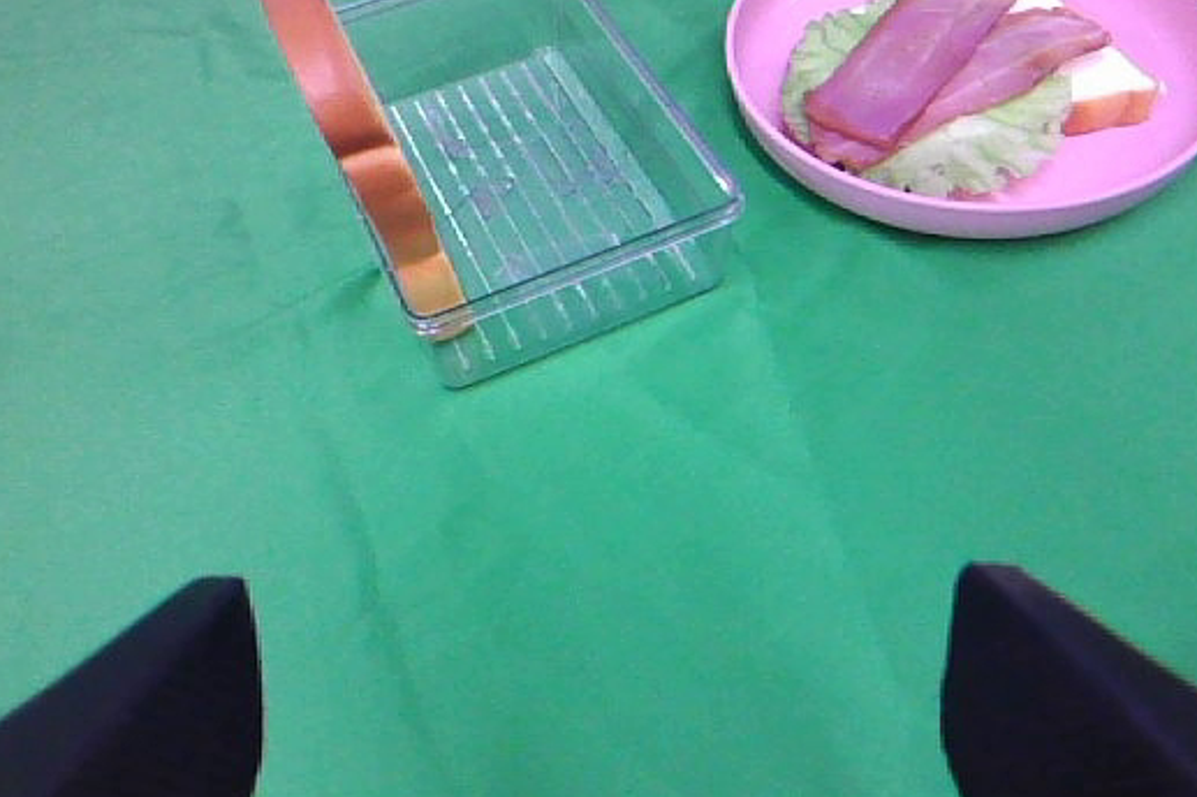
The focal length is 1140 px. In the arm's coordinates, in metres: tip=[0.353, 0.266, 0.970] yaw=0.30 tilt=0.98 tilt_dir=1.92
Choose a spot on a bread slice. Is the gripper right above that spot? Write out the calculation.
Bread slice: at (1114, 93)
Going straight down, the gripper lands: below the image
Gap right in the image ≈ 0.206 m
Gap up in the image ≈ 0.321 m
Image right, in the arm's axes = (cos(yaw), sin(yaw)) = (cos(0.30), sin(0.30)) = (0.955, 0.296)
Image up, in the arm's axes = (-sin(yaw), cos(yaw)) = (-0.296, 0.955)
Move = gap right * image right + gap up * image up = 0.206 * (0.955, 0.296) + 0.321 * (-0.296, 0.955) = (0.102, 0.368) m
Target = tip + move = (0.353, 0.266) + (0.102, 0.368) = (0.455, 0.634) m
Distance to move = sqrt(0.102^2 + 0.368^2) = 0.382 m
Lined up (within 0.02 m)? 0.382 >= 0.02, so no
